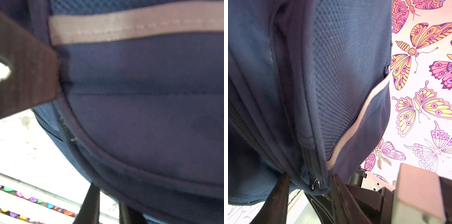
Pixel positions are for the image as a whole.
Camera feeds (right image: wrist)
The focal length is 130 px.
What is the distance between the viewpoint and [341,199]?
0.233 ft

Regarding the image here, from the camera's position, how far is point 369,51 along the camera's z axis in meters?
0.127

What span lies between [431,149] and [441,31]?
0.506m

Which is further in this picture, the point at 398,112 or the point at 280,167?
the point at 398,112

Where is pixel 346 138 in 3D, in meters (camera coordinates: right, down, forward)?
(0.004, 0.022, 0.115)

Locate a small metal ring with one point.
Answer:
[315,183]

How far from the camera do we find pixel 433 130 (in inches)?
28.12

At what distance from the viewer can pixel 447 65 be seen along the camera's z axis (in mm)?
691

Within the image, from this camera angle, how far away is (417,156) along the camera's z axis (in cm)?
73.5

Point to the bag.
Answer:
(235, 97)

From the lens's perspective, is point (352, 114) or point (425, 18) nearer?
point (352, 114)

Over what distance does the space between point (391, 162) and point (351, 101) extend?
743 millimetres

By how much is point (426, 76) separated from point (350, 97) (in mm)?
730

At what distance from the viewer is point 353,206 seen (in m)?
0.067

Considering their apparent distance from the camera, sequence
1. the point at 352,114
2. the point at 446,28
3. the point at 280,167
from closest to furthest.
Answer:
1. the point at 280,167
2. the point at 352,114
3. the point at 446,28

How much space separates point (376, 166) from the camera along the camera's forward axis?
30.69 inches

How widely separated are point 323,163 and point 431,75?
2.540 feet

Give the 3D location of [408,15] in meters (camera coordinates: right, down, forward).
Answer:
(0.325, -0.448, 0.712)

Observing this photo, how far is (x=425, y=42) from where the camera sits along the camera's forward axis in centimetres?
70.4
